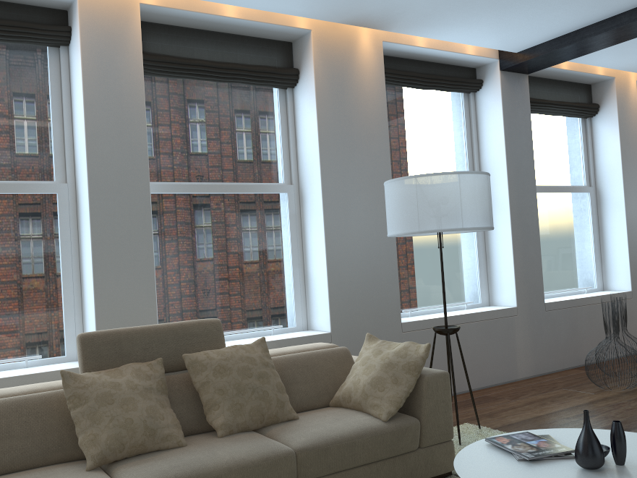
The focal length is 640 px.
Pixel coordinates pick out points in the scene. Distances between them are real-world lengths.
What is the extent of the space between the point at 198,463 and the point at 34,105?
267 centimetres

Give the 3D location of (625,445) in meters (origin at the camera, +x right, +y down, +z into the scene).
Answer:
(1.14, 0.76, 2.41)

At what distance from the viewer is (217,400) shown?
3.23 meters

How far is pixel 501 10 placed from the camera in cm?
482

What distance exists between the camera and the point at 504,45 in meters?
5.68

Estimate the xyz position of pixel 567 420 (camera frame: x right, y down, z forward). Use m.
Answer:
(1.75, 1.27, 4.55)

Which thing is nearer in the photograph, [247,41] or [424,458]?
[424,458]

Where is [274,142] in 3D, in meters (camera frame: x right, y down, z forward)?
(-0.35, -0.78, 5.13)

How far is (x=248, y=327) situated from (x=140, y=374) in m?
1.75

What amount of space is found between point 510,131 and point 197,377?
162 inches

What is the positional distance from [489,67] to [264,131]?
247 cm

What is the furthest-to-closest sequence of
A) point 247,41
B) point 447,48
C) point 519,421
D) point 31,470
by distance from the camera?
point 447,48 → point 247,41 → point 519,421 → point 31,470

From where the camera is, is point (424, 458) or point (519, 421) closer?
point (424, 458)

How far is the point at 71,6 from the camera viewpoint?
4137 millimetres

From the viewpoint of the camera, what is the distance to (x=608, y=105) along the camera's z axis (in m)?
7.17

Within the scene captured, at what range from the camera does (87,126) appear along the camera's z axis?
3968mm

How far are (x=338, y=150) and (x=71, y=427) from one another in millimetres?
2893

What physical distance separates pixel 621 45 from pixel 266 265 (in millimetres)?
3841

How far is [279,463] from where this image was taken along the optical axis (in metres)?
2.91

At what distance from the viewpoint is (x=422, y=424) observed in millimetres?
3406

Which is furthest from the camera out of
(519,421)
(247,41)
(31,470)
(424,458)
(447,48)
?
(447,48)

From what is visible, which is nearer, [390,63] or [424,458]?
[424,458]

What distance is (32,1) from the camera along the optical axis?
13.2 feet
